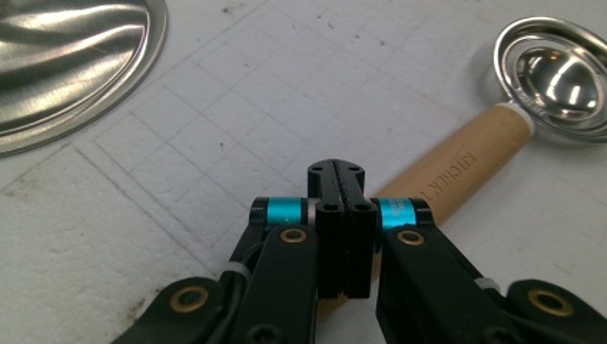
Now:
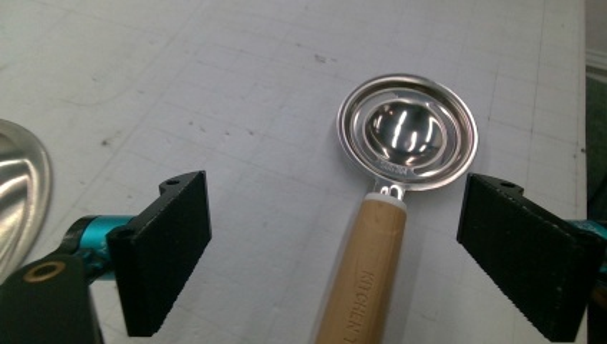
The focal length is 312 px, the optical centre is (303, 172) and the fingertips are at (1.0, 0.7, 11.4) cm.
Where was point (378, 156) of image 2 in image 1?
[522, 91]
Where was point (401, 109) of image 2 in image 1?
[565, 58]
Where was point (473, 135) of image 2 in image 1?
out of view
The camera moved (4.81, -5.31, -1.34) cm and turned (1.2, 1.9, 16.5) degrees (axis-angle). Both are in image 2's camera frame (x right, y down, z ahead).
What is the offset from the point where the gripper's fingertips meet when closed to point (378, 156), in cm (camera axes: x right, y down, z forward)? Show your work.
Same point in image 1: (522, 91)
Lens distortion: small
With the camera's turn undone = (522, 91) rotated by (-1.2, -1.9, -16.5) degrees = (476, 44)
Parallax in y = 44 - 156 = -112 px
Pixels from centre = 44 - 172 = -128 px
Depth = (focal length × move down - pixels from centre × move ahead) / parallax = (312 × (-5.31) - (-128) × (-1.34)) / (-112) = (-1656.72 - 171.52) / (-112) = -1828.24 / (-112) = 16.3 cm
Right of the camera = (x - centre x) × depth / focal length = (378 - 303) × 16.3 / 312 = 3.9 cm
Down from the camera = (y - centre y) × depth / focal length = (156 - 172) × 16.3 / 312 = -0.8 cm
Offset = (right, down, depth) - fingertips = (3.9, -0.8, 16.3) - (1.0, 0.7, 11.4) = (2.9, -1.5, 4.9) cm
Between the fingers? no
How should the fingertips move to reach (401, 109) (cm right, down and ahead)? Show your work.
Same point in image 1: (565, 58)
Lens distortion: small
With the camera's turn undone = (565, 58) rotated by (-1.2, -1.9, -16.5) degrees = (505, 2)
Parallax in y = 2 - 109 = -107 px
Pixels from centre = 2 - 172 = -170 px
Depth = (focal length × move down - pixels from centre × move ahead) / parallax = (312 × (-5.31) - (-170) × (-1.34)) / (-107) = (-1656.72 - 227.8) / (-107) = -1884.52 / (-107) = 17.6 cm
Right of the camera = (x - centre x) × depth / focal length = (401 - 303) × 17.6 / 312 = 5.5 cm
Down from the camera = (y - centre y) × depth / focal length = (109 - 172) × 17.6 / 312 = -3.6 cm
Offset = (right, down, depth) - fingertips = (5.5, -3.6, 17.6) - (1.0, 0.7, 11.4) = (4.5, -4.3, 6.2) cm
Between the fingers? no
